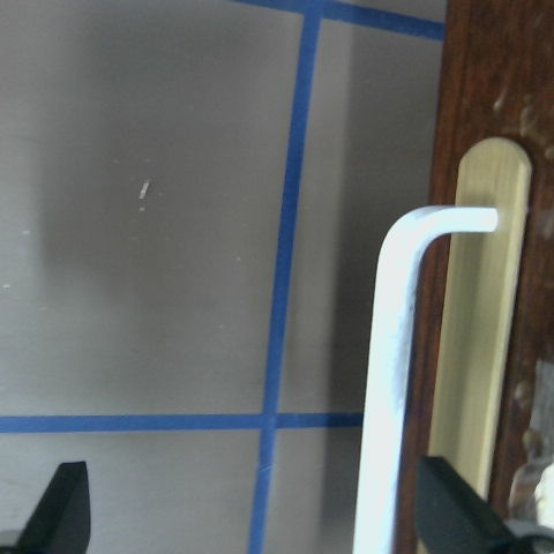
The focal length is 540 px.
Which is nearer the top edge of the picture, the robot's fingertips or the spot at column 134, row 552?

the robot's fingertips

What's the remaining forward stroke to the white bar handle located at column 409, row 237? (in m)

roughly 0.011 m

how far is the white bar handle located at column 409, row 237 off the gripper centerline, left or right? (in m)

right by 0.049 m

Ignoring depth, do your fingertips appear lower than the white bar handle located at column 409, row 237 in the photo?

yes

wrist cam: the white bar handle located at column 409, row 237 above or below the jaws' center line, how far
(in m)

up by 0.069 m

